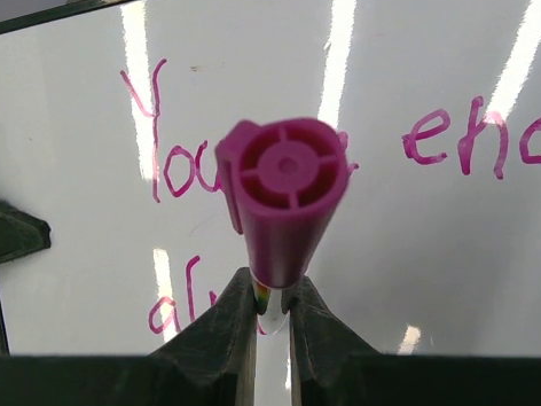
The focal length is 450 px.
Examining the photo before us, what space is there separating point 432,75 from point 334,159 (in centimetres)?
12.1

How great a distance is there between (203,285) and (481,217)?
12.5 centimetres

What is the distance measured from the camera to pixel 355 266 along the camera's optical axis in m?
0.182

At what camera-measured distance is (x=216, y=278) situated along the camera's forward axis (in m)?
0.209

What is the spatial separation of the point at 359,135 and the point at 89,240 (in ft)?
0.490

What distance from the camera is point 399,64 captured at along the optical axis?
0.552 feet

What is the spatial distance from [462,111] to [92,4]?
0.579 feet

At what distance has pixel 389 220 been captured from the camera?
0.570ft

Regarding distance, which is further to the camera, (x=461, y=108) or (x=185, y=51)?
(x=185, y=51)

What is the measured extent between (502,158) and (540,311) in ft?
0.181

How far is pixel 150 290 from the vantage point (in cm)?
22.4

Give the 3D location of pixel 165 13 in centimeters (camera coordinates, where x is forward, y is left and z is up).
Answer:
(20.6, 4.7, 8.4)

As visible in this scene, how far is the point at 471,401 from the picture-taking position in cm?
3.1

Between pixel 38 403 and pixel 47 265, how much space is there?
0.243 meters

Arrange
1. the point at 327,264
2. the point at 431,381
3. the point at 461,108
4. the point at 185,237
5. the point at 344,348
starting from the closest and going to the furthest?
the point at 431,381 < the point at 344,348 < the point at 461,108 < the point at 327,264 < the point at 185,237

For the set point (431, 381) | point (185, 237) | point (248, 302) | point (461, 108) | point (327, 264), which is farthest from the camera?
point (185, 237)

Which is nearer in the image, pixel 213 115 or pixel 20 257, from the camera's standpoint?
pixel 213 115

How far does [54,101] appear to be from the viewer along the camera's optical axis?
235 mm

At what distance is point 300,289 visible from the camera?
12.2cm

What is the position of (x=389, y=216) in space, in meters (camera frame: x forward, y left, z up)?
(0.174, -0.046, -0.005)

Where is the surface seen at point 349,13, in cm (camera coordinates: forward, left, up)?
(17.4, -3.0, 7.2)

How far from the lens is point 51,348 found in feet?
0.841

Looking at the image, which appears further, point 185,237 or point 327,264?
point 185,237
